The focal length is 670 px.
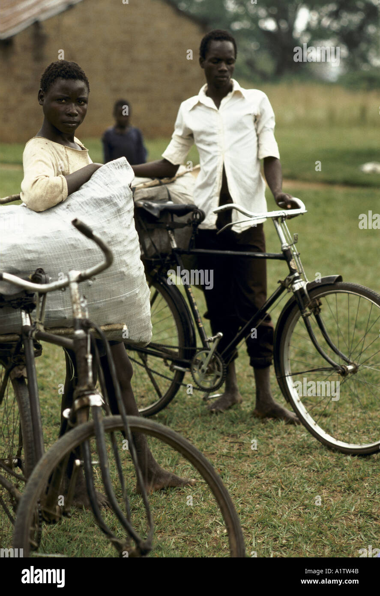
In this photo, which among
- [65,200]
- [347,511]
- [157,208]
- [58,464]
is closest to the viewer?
[58,464]

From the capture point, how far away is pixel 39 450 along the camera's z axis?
7.29ft

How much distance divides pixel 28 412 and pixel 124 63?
64.6 ft

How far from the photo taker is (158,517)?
2.96 meters

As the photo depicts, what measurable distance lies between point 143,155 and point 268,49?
39.3m

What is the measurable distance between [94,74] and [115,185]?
747 inches

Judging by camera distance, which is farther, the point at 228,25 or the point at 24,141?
the point at 228,25

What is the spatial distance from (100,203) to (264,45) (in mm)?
46775

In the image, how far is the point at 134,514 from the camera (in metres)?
2.98

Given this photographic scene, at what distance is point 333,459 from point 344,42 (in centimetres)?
4600

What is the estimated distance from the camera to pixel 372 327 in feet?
18.4

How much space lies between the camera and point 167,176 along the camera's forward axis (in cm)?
399

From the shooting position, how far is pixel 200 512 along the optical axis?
299cm

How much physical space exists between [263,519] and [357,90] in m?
30.1

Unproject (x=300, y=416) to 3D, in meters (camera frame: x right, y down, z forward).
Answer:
(0.59, 0.63, 3.59)

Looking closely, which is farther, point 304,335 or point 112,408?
point 304,335

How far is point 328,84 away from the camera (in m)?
34.7

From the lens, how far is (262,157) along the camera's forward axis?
373 cm

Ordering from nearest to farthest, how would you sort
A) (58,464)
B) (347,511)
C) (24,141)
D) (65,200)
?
(58,464) < (65,200) < (347,511) < (24,141)

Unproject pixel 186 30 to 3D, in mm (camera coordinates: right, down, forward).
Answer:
(-121, -8381, 21141)

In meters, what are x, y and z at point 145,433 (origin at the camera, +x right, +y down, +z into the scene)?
(-0.14, 0.43, 2.15)

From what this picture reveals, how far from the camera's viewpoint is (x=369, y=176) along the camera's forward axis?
15.3 meters
